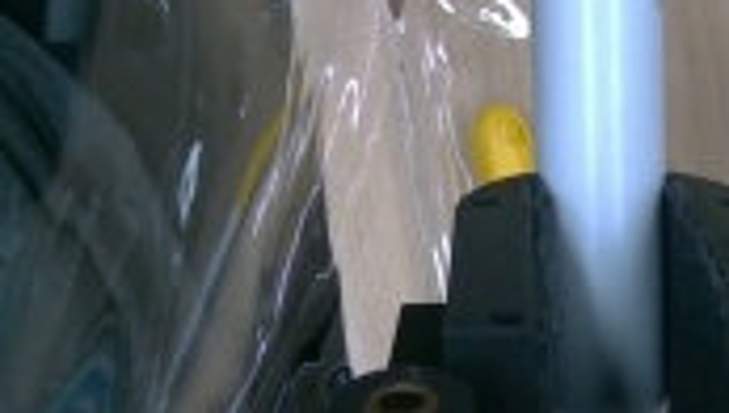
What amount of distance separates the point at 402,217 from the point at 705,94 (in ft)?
0.286

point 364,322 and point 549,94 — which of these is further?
point 364,322

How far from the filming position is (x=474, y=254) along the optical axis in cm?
8.8

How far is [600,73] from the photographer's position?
10.4cm

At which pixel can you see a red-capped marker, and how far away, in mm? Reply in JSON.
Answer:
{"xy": [596, 103], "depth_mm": 104}

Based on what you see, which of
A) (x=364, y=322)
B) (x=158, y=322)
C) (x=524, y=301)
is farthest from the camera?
(x=158, y=322)

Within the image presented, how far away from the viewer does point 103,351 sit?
29.1 cm

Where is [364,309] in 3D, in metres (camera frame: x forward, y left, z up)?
(0.248, -0.001, -0.027)

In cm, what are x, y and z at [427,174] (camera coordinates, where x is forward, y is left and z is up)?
(24.6, -1.8, 0.9)

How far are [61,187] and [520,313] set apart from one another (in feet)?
0.826

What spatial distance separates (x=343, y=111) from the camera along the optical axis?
252mm

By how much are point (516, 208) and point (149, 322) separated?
0.220 metres

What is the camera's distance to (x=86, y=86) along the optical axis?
329mm

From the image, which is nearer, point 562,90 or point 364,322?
point 562,90

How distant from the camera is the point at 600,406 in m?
0.099

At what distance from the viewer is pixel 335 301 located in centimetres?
25.4

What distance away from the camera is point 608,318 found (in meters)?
0.100

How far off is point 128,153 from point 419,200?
12.0 cm
